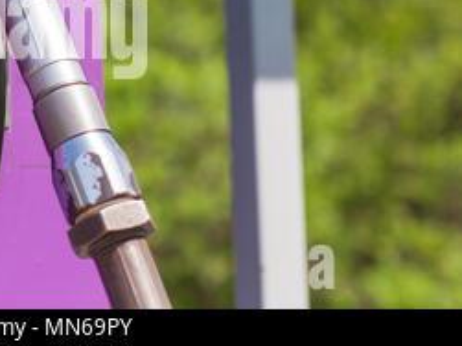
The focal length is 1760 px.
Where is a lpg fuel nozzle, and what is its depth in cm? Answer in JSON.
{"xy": [41, 56], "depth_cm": 96.0}
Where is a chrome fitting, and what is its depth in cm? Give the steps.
Position in the image: (91, 173)
Endpoints: (56, 190), (124, 155)
Apparent span = sqrt((124 - 56)**2 + (190 - 155)**2) = 76 px
Physical span ~ 4.1 cm
Distance from the camera = focal length * physical span / apparent span = 1760 * 4.1 / 76 = 94.9 cm
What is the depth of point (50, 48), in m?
0.962
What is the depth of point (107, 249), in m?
0.920
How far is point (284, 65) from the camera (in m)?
1.233
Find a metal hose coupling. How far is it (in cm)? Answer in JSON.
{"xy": [81, 151], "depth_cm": 93.6}
